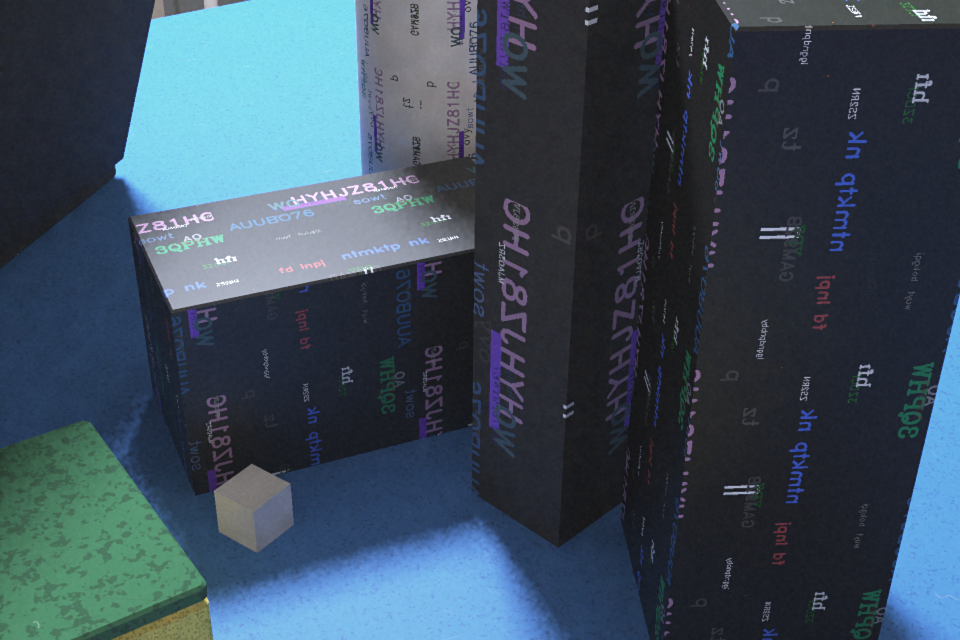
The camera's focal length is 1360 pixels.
<question>Where along the depth axis is the box at <311, 319>, counting from the camera?
1) 446 mm
2) 822 mm
3) 242 mm</question>
<answer>1)</answer>
<question>Depth ordering question: the cube at <254, 507> in front of the spot at pixel <954, 236> relative to the camera?
1) Yes
2) No</question>
<answer>2)</answer>
<question>Using depth, how far is the spot at pixel <851, 582> from the box at <311, 319>?
1) 343 mm
2) 102 mm
3) 187 mm</question>
<answer>3)</answer>
<question>how far away is the cube at <254, 507> from the spot at pixel <207, 293>
1) 125 mm
2) 70 mm</question>
<answer>2)</answer>
